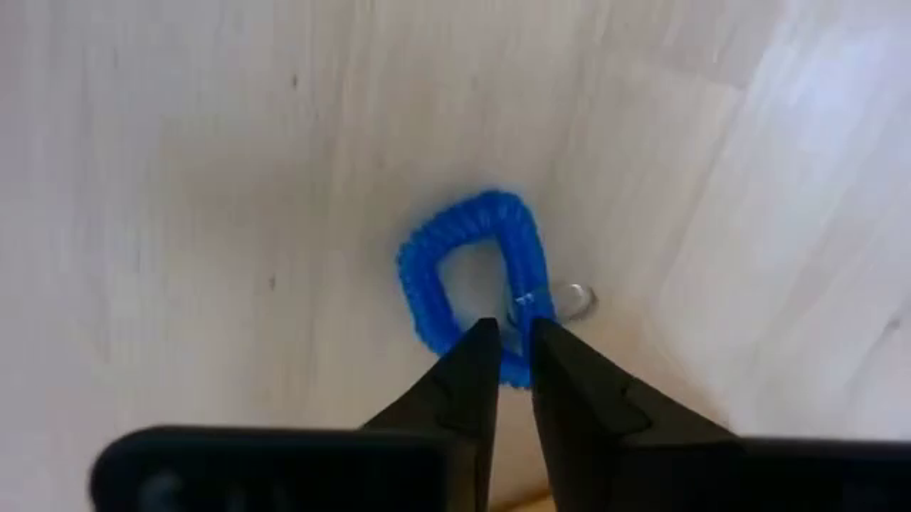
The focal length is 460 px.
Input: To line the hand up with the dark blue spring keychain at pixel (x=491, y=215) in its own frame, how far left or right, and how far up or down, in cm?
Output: Left by 0.2 centimetres and up by 2.8 centimetres.
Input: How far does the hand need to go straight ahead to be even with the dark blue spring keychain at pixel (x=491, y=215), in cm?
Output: Around 0.9 centimetres.
